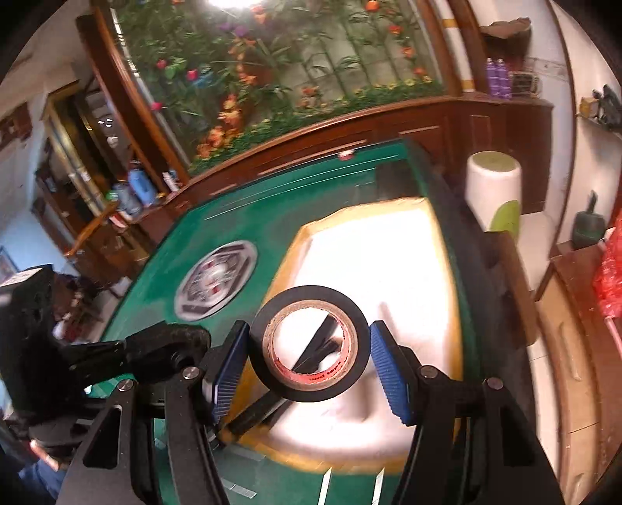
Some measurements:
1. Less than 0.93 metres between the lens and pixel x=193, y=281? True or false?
true
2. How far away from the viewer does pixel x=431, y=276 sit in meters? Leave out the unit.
0.224
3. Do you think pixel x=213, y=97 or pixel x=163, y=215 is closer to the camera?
pixel x=213, y=97
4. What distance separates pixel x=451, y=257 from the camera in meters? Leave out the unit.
0.243
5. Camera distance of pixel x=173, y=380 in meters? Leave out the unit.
0.067
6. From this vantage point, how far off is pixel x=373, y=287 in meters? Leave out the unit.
0.255
